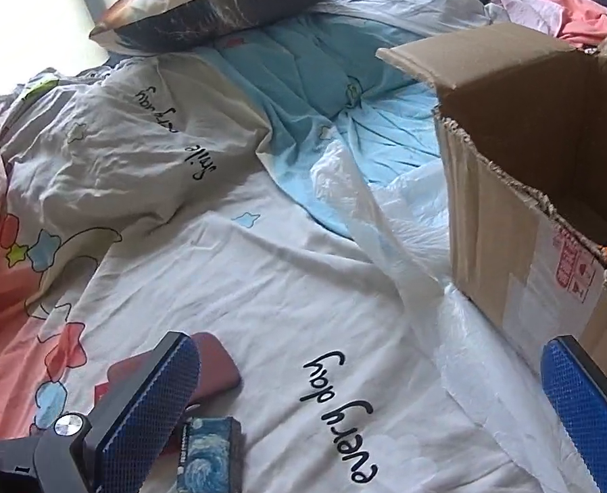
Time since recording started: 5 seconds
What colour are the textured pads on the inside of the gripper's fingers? The textured pads are blue.
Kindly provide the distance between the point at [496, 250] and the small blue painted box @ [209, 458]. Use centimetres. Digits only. 24.0
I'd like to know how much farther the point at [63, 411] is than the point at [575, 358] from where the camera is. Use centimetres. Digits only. 28.0
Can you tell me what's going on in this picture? A gripper with two fingers is held over a rumpled, printed bed cover, with an open box, some crumpled plastic and a few small items lying on it.
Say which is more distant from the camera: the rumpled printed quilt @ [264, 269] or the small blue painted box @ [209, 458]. rumpled printed quilt
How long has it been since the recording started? It has been 5 seconds since the recording started.
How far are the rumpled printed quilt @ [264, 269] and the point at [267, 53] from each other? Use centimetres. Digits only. 32.7
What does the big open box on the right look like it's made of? It looks like it's made of brown corrugated cardboard.
